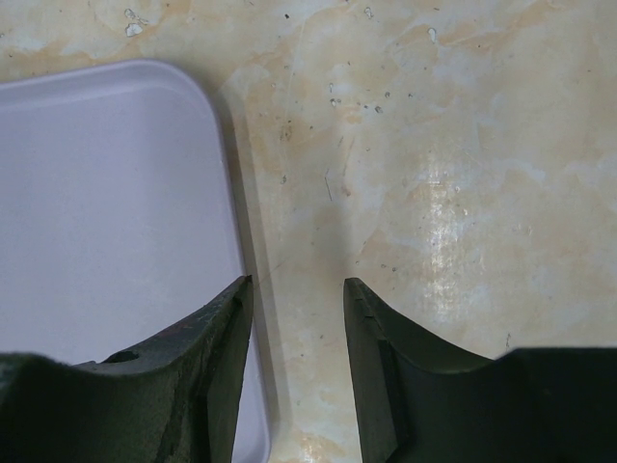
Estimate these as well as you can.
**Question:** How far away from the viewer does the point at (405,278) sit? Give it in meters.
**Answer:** The camera is 0.184 meters from the point at (405,278).

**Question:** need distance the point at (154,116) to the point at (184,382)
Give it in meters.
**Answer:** Just about 0.154 meters.

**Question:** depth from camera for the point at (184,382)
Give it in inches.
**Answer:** About 2.5 inches from the camera.

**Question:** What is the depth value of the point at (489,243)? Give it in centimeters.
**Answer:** About 17.8 centimeters from the camera.

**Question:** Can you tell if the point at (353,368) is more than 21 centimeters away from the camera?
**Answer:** no

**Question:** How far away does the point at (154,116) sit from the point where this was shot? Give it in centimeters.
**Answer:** It's about 18.1 centimeters away.

